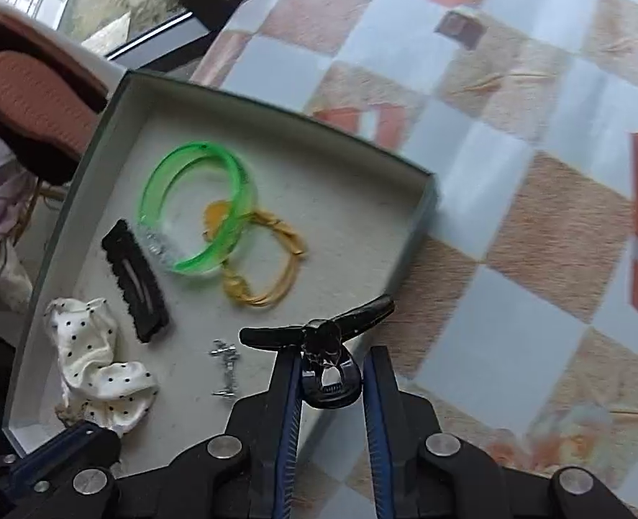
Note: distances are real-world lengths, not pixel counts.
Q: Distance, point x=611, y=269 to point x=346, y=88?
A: About 171 mm
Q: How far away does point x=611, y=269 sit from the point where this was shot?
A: About 181 mm
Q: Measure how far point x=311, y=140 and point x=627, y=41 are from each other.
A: About 196 mm
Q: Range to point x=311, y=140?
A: About 223 mm
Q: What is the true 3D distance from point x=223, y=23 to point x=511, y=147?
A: About 729 mm
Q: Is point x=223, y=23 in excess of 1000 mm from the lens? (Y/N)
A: N
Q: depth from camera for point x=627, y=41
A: About 186 mm
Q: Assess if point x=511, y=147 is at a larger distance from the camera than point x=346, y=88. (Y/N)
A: N
